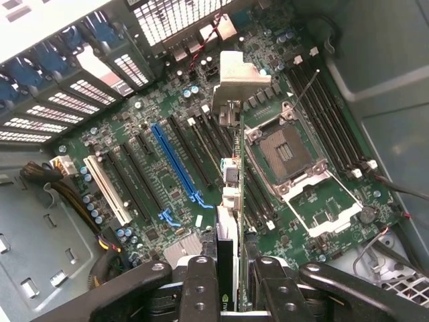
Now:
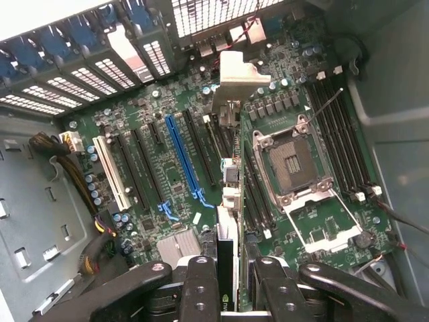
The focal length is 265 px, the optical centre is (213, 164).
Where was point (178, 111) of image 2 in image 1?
[163, 119]
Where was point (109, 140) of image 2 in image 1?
[100, 158]
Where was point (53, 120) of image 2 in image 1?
[42, 147]
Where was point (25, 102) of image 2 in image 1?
[9, 136]
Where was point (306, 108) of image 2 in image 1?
[289, 94]
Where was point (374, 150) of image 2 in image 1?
[363, 125]
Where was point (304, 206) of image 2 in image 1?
[303, 191]
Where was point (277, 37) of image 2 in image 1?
[248, 29]
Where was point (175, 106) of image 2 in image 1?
[159, 114]
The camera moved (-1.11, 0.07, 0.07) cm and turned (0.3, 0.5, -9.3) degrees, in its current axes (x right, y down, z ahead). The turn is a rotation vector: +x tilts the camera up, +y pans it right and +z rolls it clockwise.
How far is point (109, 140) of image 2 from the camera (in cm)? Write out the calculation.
Same point in image 1: (100, 158)
Lens distortion: small
Corrected for the turn = (100, 158) rotated by (-0.3, -0.5, 9.3) degrees = (100, 141)
Parallax in x = 100 - 109 = -9 px, too small to triangulate
Depth ≈ 29.3 cm
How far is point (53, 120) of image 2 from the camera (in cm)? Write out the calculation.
Same point in image 1: (42, 147)
Lens distortion: small
Corrected for the turn = (42, 147) rotated by (-0.3, -0.5, 9.3) degrees = (44, 121)
Parallax in x = 44 - 53 = -9 px, too small to triangulate
Depth ≈ 29.1 cm
